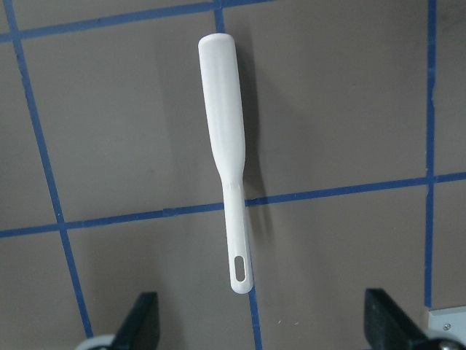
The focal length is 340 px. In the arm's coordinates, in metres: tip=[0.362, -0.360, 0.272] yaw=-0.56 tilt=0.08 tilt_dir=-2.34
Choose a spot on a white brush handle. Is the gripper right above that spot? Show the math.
White brush handle: pixel (217, 51)
Where the gripper would land: (247, 184)
Gap right in the image ≈ -0.032 m
Gap up in the image ≈ 0.151 m
Image right, in the arm's axes = (cos(yaw), sin(yaw)) = (cos(-0.56), sin(-0.56)) = (0.847, -0.531)
Image up, in the arm's axes = (-sin(yaw), cos(yaw)) = (0.531, 0.847)
Move = gap right × image right + gap up × image up = -0.032 × (0.847, -0.531) + 0.151 × (0.531, 0.847) = (0.053, 0.145) m
Target = tip + move = (0.362, -0.360) + (0.053, 0.145) = (0.415, -0.215) m
Distance to move = √(0.053² + 0.145²) = 0.154 m
Lined up (within 0.02 m)? 0.154 ≥ 0.02, so no
